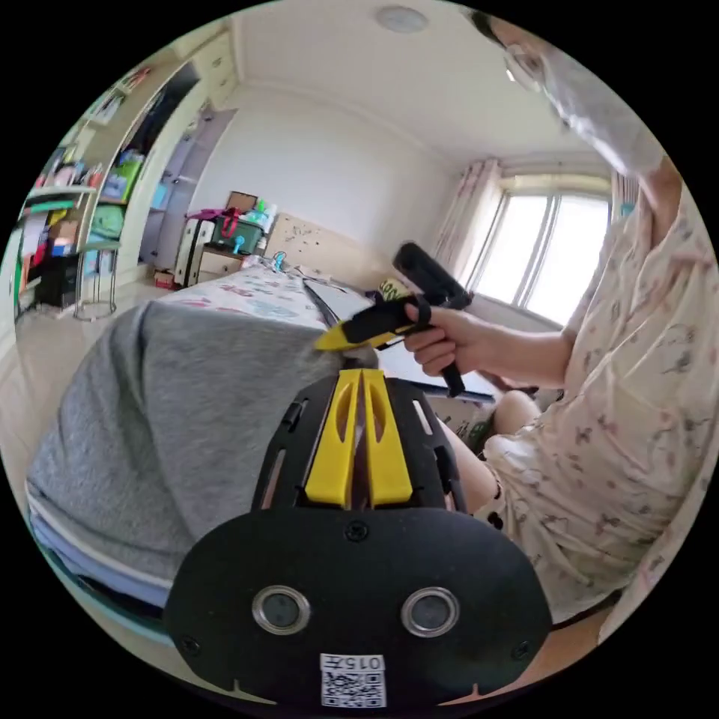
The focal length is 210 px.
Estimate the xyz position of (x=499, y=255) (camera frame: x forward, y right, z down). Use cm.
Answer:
(207.0, 170.7, -137.9)

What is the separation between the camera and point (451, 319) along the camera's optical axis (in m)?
0.209

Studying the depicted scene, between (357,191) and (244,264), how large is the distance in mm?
1781

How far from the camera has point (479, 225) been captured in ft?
6.611

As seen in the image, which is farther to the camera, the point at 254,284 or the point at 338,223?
the point at 338,223

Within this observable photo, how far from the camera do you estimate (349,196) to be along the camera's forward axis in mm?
2217

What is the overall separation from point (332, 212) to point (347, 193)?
0.342 meters

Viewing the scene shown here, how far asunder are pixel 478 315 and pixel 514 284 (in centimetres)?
61.1

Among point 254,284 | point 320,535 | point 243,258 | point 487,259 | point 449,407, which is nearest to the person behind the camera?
point 320,535

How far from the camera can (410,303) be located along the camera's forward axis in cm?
19.5

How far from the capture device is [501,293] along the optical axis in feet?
6.724

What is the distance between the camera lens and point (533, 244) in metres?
1.634

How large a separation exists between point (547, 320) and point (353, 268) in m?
2.328

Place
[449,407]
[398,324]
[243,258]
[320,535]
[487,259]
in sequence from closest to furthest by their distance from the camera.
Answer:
[320,535], [398,324], [449,407], [243,258], [487,259]

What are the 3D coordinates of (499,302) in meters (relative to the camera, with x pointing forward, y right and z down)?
(1.827, 1.405, -0.663)

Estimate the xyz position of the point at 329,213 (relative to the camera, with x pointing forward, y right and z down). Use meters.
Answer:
(2.266, -0.410, -1.960)

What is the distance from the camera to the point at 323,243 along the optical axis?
2397mm

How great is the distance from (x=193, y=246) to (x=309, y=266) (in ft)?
4.605

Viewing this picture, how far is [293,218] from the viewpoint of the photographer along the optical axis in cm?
214.2

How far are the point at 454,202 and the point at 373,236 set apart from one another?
131.0 cm

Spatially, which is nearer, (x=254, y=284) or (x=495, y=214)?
(x=254, y=284)

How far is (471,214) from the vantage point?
2.036 meters

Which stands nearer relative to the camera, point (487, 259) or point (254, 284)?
point (254, 284)
